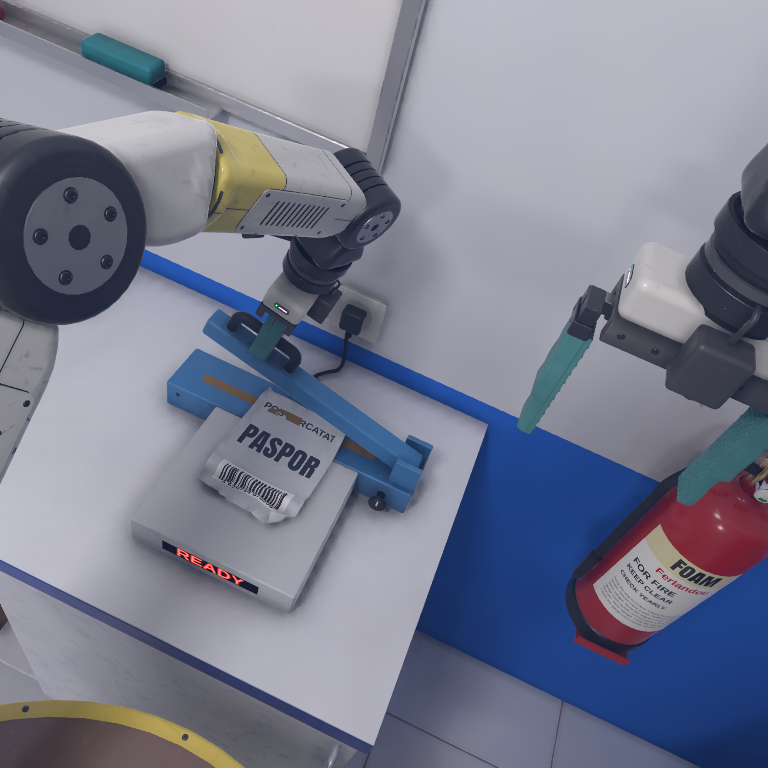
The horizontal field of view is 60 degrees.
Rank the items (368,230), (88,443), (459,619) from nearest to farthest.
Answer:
1. (368,230)
2. (88,443)
3. (459,619)

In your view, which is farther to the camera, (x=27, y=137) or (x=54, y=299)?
(x=54, y=299)

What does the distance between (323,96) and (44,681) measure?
45.19 inches

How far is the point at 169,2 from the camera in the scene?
0.798 m

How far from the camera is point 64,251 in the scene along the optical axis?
1.168 feet

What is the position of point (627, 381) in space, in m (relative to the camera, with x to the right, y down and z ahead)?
(0.342, -0.004, 0.942)

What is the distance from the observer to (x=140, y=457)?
35.86 inches

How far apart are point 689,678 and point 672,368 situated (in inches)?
50.26

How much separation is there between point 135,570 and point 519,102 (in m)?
0.705

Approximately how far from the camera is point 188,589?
812 mm

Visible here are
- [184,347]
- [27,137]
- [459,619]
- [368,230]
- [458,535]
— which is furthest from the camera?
[459,619]

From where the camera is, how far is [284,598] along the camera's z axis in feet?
2.598

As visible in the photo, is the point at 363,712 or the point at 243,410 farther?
the point at 243,410

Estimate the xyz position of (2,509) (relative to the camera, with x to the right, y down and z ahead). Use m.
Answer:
(-0.467, 0.154, 0.822)

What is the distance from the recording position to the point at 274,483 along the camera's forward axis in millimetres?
874

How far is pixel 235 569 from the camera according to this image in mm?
790

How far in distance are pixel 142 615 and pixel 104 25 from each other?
2.397 ft

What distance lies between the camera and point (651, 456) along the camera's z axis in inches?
40.11

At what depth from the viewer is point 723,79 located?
2.164 feet

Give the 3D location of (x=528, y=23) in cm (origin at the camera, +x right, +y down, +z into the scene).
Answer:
(14.8, -37.0, 68.8)

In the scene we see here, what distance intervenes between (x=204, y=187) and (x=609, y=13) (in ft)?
1.523

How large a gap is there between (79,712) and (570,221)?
74.0 centimetres
